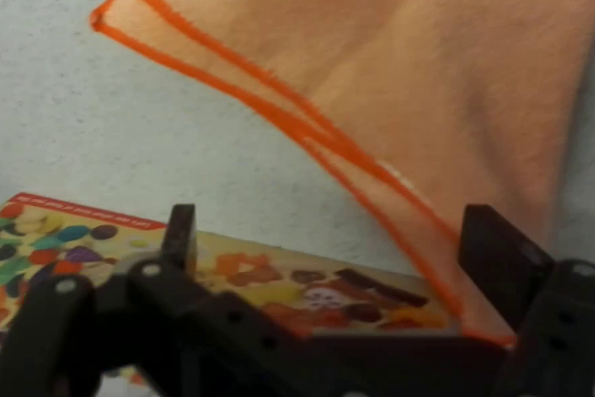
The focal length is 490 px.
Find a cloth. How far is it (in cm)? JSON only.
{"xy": [400, 51], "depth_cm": 19.1}
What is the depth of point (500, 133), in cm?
19.4
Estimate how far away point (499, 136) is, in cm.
19.5
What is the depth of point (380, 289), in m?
0.250
